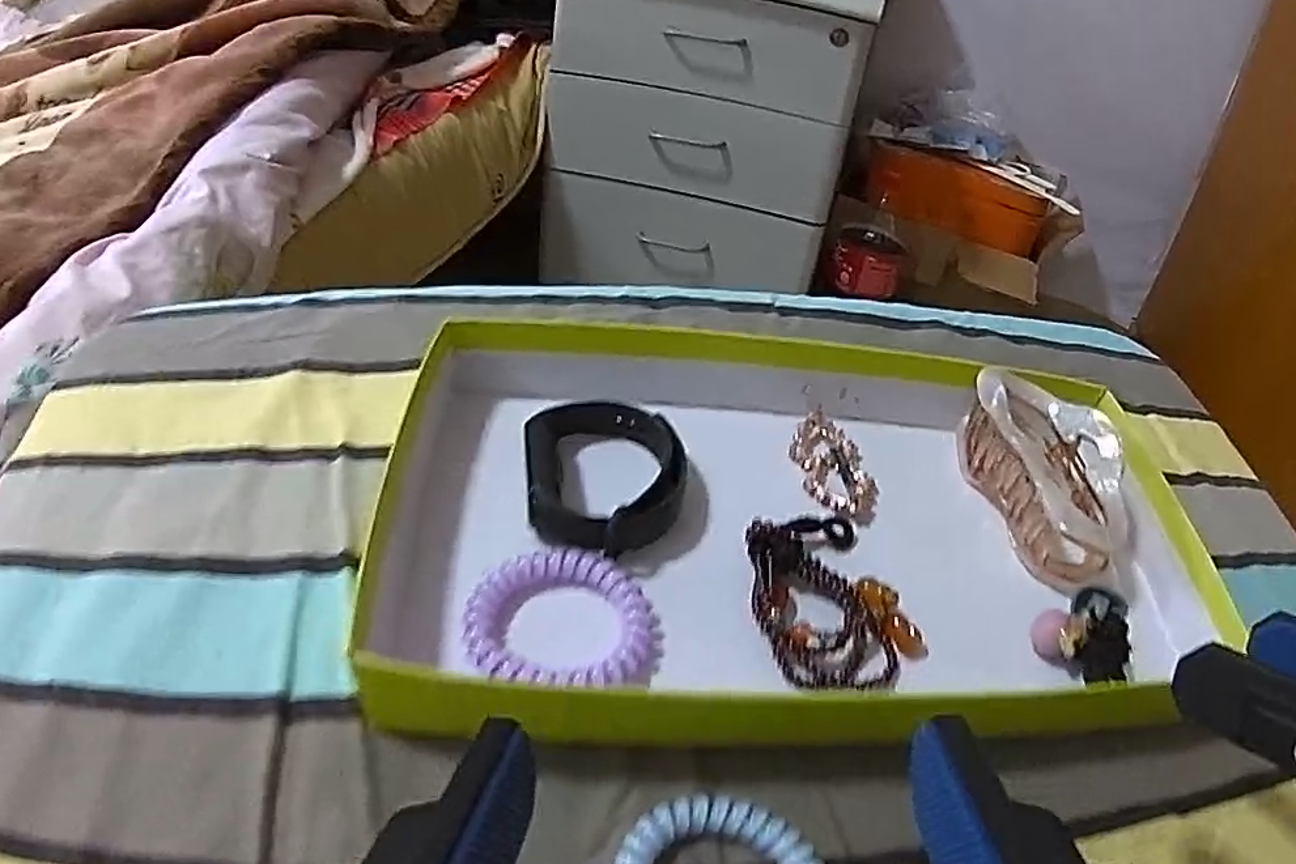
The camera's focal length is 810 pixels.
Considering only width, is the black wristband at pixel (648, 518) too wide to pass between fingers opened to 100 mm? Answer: no
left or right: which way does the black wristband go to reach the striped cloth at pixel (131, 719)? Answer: left
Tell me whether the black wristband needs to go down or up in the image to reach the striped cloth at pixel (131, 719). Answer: down
